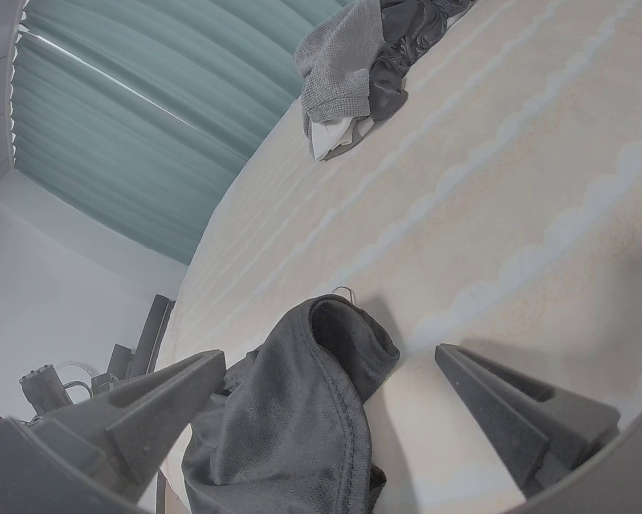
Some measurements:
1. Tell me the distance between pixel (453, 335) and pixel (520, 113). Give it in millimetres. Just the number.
149
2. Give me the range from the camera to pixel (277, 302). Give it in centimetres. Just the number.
25.9
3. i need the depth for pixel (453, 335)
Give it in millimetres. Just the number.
104
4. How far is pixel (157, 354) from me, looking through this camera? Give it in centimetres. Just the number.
190.5
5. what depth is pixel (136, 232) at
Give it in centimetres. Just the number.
207.8
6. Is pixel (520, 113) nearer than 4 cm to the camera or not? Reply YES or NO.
NO
